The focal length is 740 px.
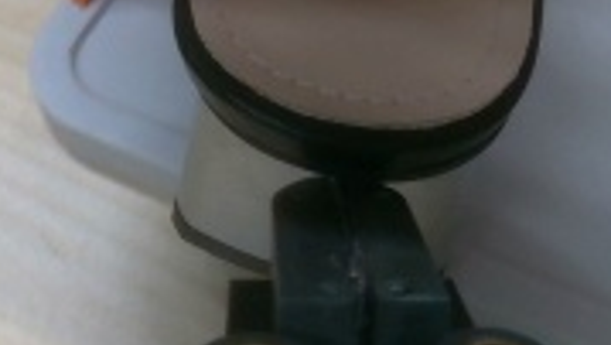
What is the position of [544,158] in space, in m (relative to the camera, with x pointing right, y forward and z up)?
(0.049, 0.156, 0.003)

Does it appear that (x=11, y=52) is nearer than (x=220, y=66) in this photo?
No

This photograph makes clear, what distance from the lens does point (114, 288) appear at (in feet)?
0.492

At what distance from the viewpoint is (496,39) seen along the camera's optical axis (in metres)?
0.096

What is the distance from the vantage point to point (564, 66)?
0.168m

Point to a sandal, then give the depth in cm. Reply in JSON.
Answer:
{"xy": [360, 18], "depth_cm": 9.6}

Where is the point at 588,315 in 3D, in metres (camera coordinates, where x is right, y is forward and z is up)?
(0.052, 0.140, -0.027)

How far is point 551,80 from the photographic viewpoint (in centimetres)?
16.6

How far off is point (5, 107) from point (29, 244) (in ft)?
0.117

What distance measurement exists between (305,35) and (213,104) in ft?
0.047

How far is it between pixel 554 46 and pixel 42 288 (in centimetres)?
12.3

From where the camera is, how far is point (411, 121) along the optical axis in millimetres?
90

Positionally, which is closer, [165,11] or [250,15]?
[250,15]

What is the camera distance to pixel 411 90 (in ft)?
0.300

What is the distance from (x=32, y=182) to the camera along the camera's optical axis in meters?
0.160

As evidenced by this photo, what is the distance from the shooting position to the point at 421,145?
90 millimetres

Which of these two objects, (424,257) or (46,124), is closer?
(424,257)

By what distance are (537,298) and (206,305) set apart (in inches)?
2.52
